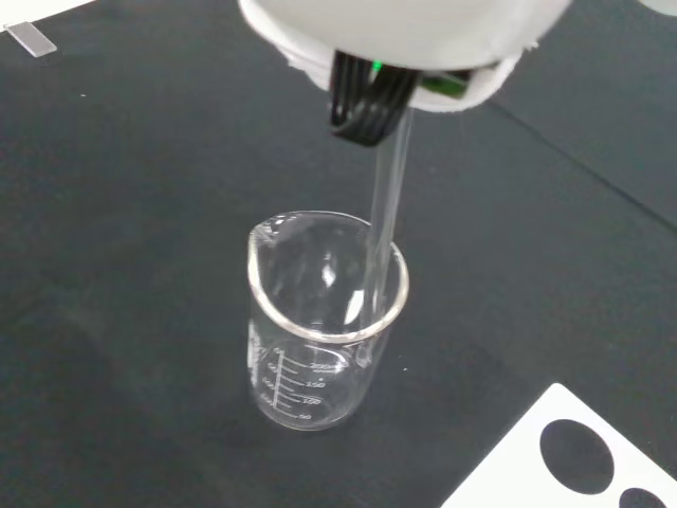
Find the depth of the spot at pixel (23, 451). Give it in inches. Approximately 12.0 in
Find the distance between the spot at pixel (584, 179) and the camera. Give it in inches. Approximately 19.0 in
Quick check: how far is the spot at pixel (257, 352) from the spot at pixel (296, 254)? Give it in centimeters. Approximately 4.9 cm
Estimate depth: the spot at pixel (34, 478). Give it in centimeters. Approximately 29.7 cm
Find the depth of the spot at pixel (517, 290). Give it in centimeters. Approximately 40.6 cm
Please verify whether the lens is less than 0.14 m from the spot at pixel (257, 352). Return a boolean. False
